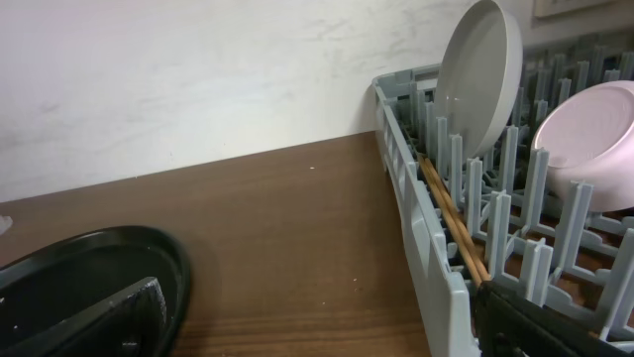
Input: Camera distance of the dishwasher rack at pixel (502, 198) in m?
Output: 0.228
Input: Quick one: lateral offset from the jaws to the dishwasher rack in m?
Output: right: 0.134
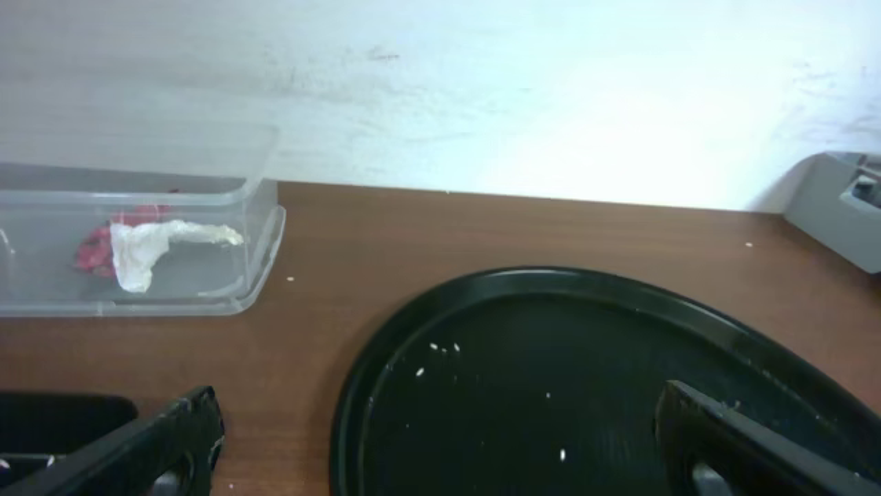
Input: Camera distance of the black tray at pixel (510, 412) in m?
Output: 0.303
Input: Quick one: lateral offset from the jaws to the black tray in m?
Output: right: 0.047
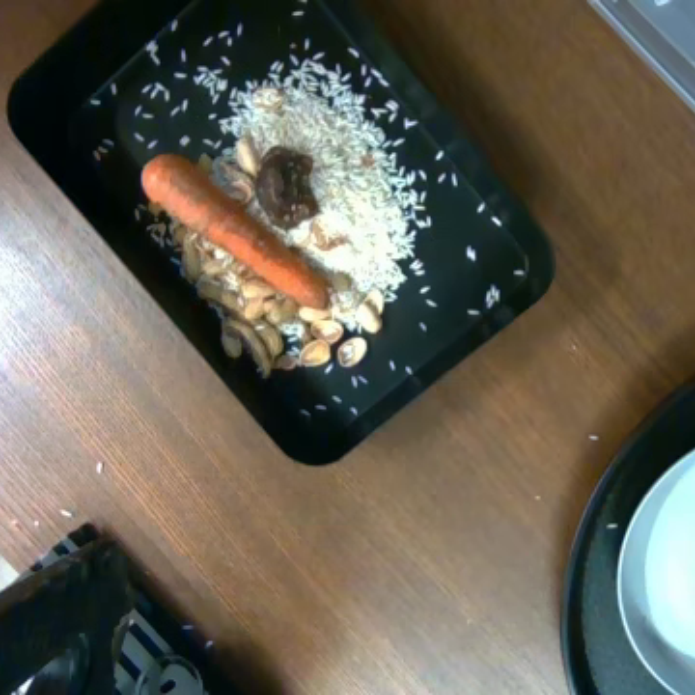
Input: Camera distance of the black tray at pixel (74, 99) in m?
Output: 0.364
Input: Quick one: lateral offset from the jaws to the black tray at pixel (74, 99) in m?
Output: left: 0.213
